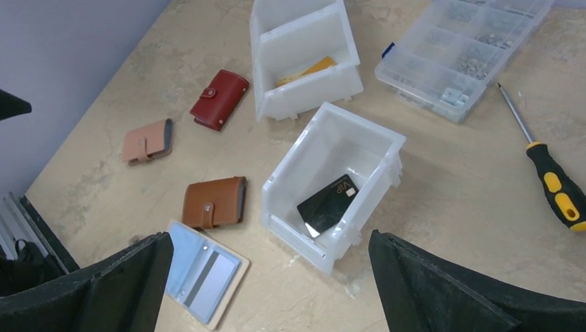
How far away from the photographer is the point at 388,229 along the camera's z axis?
0.458 metres

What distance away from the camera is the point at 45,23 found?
0.742 m

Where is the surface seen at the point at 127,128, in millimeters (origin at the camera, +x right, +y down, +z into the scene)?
(-353, -81, 755)

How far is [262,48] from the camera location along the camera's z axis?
1.923 ft

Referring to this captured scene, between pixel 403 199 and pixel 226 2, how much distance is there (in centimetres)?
60.5

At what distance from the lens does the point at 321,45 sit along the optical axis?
1.933ft

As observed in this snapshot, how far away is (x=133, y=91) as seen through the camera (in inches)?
31.63

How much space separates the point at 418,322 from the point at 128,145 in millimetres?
697

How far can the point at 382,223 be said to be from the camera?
0.465m

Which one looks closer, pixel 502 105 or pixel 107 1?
pixel 502 105

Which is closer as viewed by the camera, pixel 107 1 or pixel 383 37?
pixel 383 37

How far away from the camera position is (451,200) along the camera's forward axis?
444mm

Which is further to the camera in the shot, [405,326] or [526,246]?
[526,246]

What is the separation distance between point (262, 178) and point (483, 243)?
30.6 cm

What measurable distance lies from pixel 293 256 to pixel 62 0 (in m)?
0.740

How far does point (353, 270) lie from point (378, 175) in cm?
12.8

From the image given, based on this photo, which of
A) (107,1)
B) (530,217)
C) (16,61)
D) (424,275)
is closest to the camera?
(424,275)

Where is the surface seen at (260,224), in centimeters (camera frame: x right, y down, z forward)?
(-4.8, 8.6, 53.1)

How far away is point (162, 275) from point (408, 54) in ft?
1.549

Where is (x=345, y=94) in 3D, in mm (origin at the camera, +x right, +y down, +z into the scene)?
(78, -107, 549)

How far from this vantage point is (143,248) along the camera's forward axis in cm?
11.4

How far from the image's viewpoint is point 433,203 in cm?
45.0

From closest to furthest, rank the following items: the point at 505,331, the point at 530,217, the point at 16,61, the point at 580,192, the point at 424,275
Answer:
the point at 505,331 < the point at 424,275 < the point at 580,192 < the point at 530,217 < the point at 16,61
